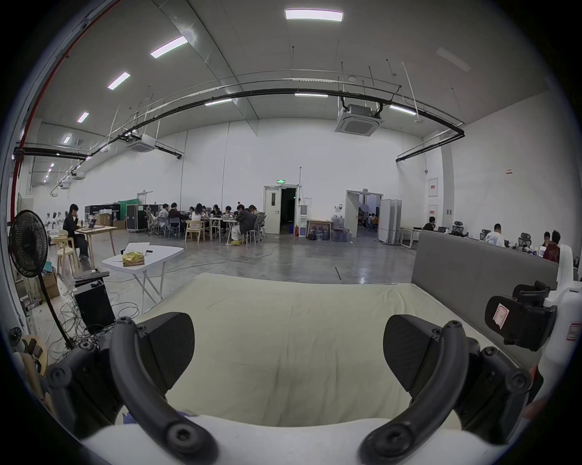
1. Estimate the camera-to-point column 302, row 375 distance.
I'd say 0.5 m.
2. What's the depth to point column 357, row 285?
Roughly 1.3 m.
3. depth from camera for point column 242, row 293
The camera is 1.1 m from point column 242, row 293.
